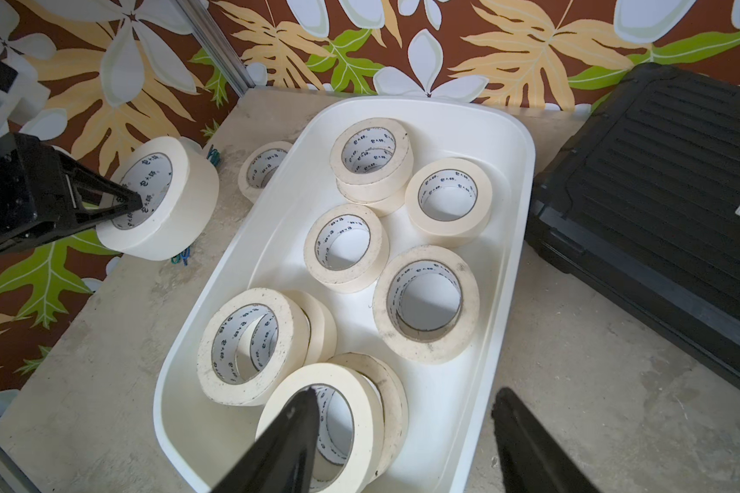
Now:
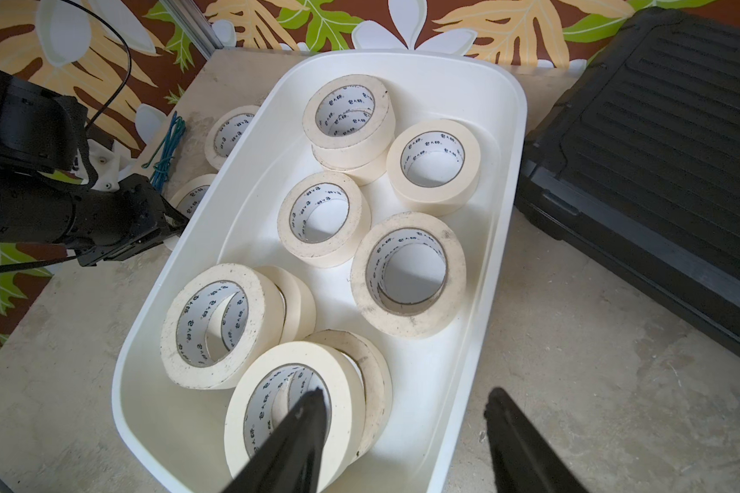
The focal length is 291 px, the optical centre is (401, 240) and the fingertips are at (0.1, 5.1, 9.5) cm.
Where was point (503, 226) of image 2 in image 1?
[514, 261]
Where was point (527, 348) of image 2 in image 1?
[538, 377]
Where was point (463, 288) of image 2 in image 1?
[477, 318]
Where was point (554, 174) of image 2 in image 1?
[561, 213]
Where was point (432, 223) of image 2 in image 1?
[448, 256]
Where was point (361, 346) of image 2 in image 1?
[380, 369]
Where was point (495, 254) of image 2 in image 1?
[506, 286]
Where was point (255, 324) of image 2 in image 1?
[284, 345]
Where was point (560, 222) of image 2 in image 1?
[567, 257]
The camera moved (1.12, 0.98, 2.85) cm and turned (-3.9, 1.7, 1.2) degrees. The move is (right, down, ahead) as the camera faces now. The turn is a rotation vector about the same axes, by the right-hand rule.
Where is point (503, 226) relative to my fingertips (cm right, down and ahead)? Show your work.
In image 1: (514, 261)
Lens distortion: small, but non-square pixels can throw off triangulation
Depth ≈ 25.5 cm
Right of the camera = (x - centre x) · depth / focal length = (503 - 401) · 25.5 / 291 = 8.9 cm
Down from the camera = (y - centre y) · depth / focal length = (226 - 240) · 25.5 / 291 = -1.2 cm
Offset = (right, down, depth) - fingertips = (8.9, -1.2, 25.5) - (0.1, 5.1, 9.5) = (8.8, -6.3, 16.0) cm
Between the fingers? no
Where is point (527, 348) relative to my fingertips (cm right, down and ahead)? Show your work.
In image 1: (538, 377)
Lens distortion: small
With the camera's turn undone = (538, 377) rotated by (3.9, -1.7, -1.2) degrees = (526, 349)
Parallax in x = 526 - 527 = -1 px, too small to triangulate
Depth ≈ 30.0 cm
Right of the camera ≈ 13.1 cm
Down from the camera ≈ 10.4 cm
Offset = (right, down, depth) - fingertips = (13.1, 10.4, 30.0) - (0.1, 5.1, 9.5) = (13.0, 5.3, 20.5) cm
Between the fingers? no
